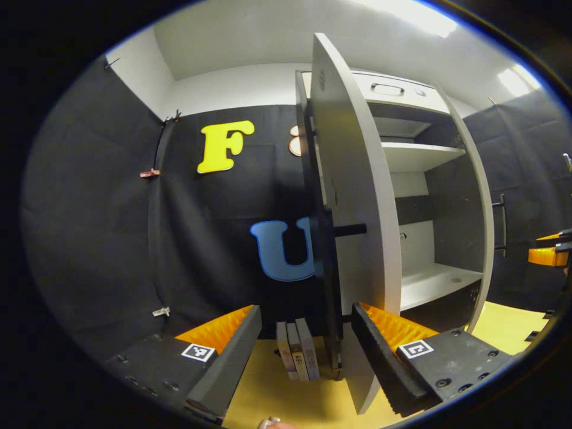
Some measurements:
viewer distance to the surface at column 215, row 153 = 86.1 centimetres
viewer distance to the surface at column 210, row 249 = 80.6 centimetres
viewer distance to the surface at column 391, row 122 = 52.4 centimetres
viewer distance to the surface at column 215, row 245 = 81.4 centimetres
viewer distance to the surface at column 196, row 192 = 82.8 centimetres
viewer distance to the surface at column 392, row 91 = 40.6 centimetres
